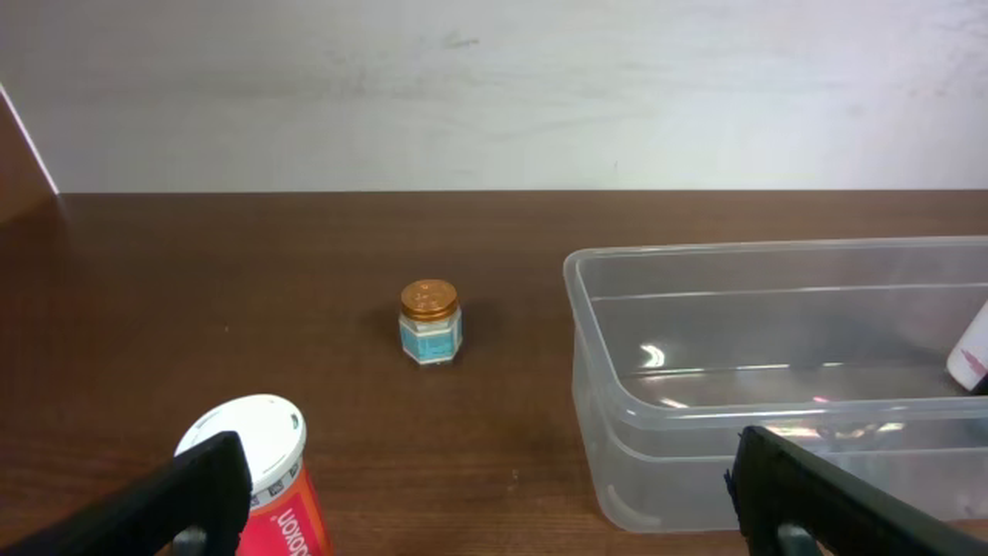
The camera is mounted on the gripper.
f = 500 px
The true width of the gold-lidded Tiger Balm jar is 0.041 m.
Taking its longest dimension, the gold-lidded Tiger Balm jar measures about 0.059 m.
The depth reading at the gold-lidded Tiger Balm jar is 0.340 m.
